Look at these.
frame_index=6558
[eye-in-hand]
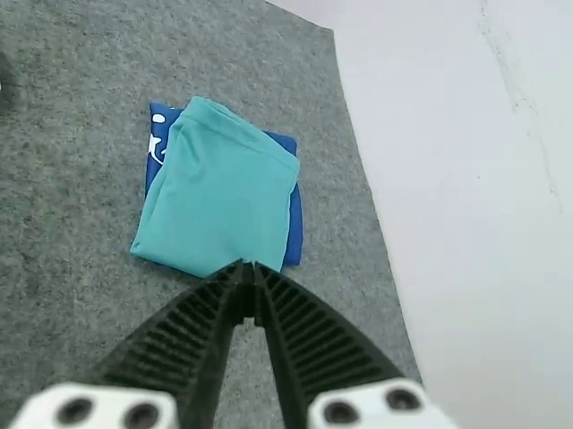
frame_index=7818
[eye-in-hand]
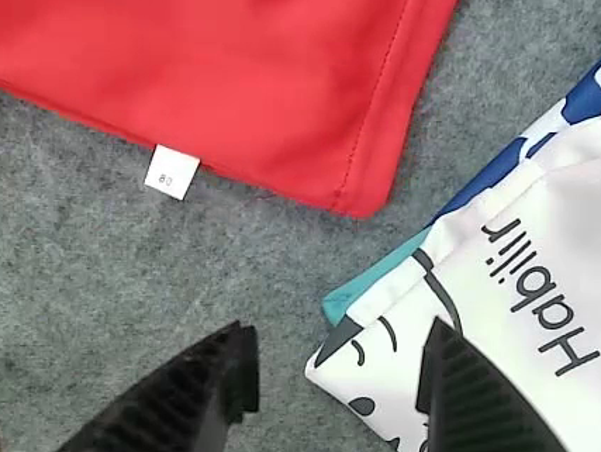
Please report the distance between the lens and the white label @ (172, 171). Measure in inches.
9.0
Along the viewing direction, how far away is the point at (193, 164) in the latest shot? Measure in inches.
9.0
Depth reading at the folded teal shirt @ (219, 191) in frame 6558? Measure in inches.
15.1
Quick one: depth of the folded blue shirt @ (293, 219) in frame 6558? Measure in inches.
18.2
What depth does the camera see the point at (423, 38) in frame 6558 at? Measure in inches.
22.6
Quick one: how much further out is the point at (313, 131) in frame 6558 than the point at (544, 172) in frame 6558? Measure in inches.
4.8
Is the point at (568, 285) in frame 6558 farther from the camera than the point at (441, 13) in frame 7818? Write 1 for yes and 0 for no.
1
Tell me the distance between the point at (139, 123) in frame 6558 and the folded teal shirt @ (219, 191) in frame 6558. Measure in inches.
4.1
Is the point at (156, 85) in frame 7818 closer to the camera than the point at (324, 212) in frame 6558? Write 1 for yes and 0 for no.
1
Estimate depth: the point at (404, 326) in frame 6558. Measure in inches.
21.9
